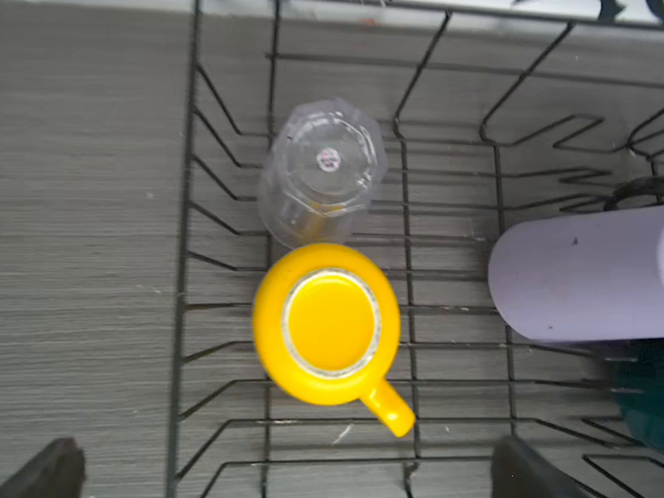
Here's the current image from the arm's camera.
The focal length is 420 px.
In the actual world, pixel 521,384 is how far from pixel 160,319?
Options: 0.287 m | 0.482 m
0.287 m
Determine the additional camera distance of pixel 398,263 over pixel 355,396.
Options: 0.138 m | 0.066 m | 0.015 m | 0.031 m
0.138 m
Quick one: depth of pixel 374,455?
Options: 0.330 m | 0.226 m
0.330 m
